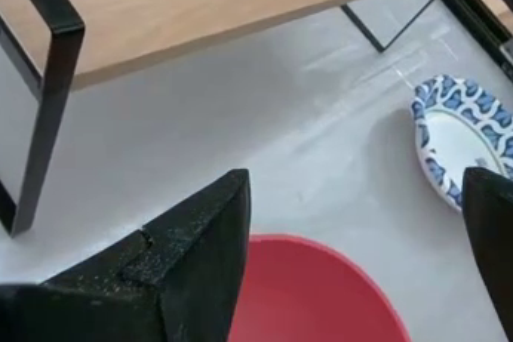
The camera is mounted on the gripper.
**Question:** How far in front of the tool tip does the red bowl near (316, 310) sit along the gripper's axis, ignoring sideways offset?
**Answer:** 12.2 centimeters

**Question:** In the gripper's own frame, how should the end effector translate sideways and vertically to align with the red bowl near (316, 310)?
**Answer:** 0.8 centimeters left / 14.7 centimeters down

